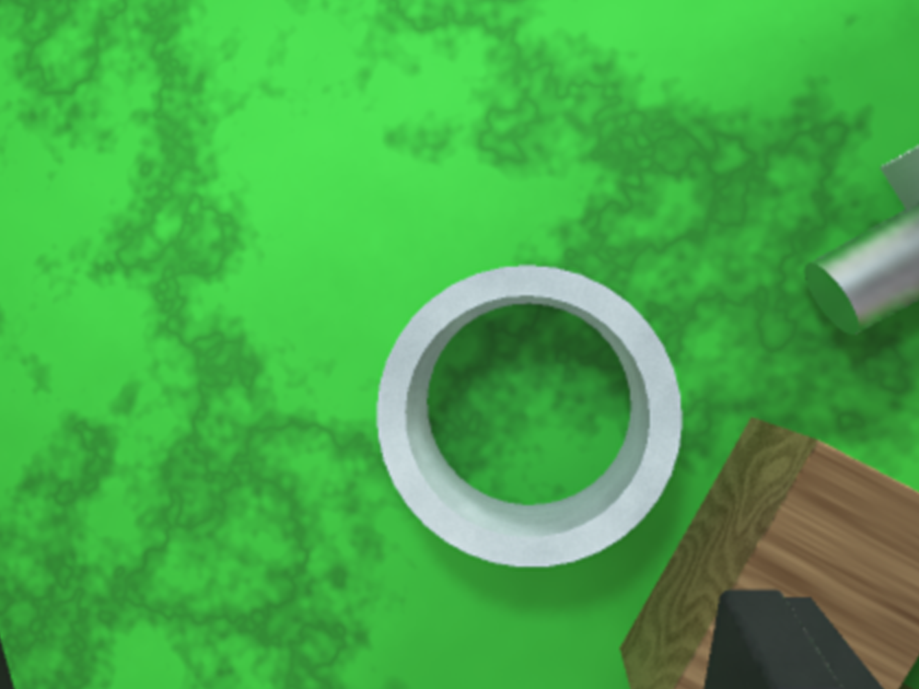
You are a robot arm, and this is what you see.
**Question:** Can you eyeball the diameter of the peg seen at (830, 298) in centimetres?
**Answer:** 2.7

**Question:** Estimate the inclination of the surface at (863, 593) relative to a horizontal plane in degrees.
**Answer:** 0

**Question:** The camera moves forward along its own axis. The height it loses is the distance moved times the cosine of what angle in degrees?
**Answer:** 6

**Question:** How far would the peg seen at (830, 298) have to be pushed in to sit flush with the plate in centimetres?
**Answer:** 4.3

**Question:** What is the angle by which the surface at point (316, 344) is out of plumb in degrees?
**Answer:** 90

